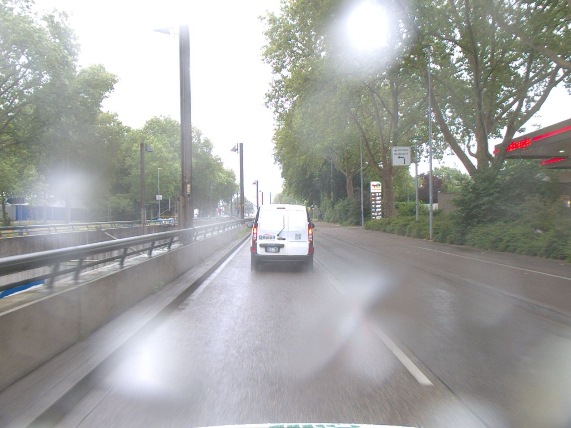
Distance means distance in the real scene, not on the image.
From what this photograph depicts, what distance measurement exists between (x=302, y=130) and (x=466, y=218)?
148 feet

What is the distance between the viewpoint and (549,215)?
20.0 meters

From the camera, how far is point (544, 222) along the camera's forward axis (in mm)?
20105

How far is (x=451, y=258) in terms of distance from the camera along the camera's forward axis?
18.5 metres

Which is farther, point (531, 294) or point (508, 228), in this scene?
point (508, 228)

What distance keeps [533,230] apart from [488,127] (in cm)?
1663

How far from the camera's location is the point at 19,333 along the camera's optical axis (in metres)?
4.72

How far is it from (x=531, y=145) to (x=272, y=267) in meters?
23.5

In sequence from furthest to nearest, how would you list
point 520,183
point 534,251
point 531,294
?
point 520,183, point 534,251, point 531,294

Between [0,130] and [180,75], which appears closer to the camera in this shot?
[180,75]

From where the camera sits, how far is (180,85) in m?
15.6

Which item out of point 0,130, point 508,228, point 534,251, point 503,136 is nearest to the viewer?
point 534,251

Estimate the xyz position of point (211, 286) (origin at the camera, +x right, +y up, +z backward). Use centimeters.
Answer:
(-159, -148, -1239)

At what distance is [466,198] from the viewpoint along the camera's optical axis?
25485 millimetres

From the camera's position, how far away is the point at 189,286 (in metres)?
11.3

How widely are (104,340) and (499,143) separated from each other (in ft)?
117

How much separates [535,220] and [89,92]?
36.3 m

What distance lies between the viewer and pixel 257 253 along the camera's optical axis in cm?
1502

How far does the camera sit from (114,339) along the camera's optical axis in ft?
20.9

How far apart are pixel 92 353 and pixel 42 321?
658 millimetres

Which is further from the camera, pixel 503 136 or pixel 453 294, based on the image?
pixel 503 136

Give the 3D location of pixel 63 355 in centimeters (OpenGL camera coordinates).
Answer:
(-217, -132, -564)

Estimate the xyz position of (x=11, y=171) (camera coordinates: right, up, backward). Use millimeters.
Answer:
(-33254, 4975, -69992)
